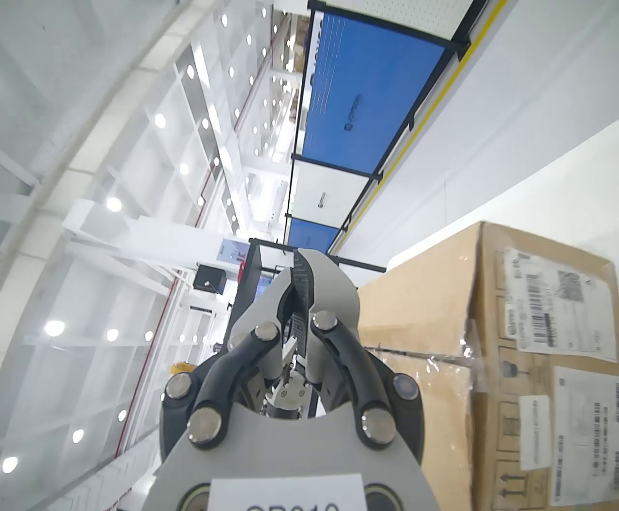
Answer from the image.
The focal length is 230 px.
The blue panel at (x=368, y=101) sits 215cm from the camera.
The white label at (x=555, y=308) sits 17cm from the camera.
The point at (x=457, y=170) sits 149cm from the camera.
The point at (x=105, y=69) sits 258cm from the camera.
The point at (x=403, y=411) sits 6cm from the camera.
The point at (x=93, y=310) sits 318cm from the camera.
